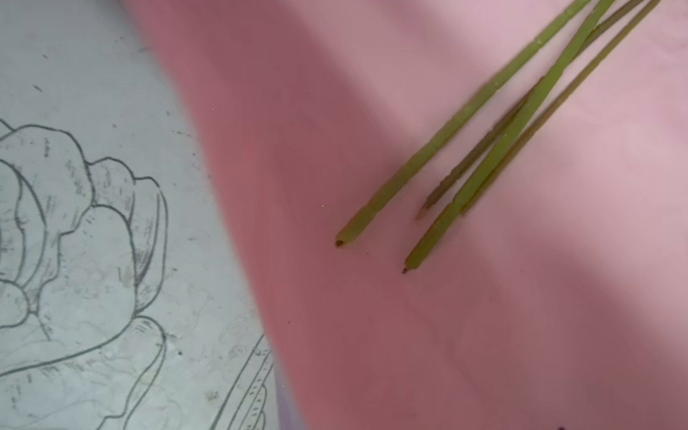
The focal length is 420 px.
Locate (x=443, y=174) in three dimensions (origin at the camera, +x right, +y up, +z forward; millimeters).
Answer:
(41, 15, 165)

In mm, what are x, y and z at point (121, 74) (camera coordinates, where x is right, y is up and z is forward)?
(-74, 45, 167)

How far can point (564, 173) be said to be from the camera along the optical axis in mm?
168

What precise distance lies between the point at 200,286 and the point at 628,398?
176 mm

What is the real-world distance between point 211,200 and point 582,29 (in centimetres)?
17.1

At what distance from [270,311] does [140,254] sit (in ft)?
0.150

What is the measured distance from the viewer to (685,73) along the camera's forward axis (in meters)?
0.178

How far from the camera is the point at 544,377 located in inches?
6.19

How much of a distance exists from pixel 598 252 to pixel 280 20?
15.7 cm

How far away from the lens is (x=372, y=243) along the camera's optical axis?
0.528ft

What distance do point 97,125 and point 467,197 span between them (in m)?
0.132

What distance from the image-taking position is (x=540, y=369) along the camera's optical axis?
0.516 feet

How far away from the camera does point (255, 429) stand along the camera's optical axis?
152 mm

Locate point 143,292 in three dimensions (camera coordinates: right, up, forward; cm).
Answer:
(-6.4, -2.5, 15.7)

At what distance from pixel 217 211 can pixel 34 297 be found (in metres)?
0.058

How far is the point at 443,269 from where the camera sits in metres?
0.161

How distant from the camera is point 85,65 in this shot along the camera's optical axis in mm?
166

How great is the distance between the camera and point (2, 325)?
0.506 ft
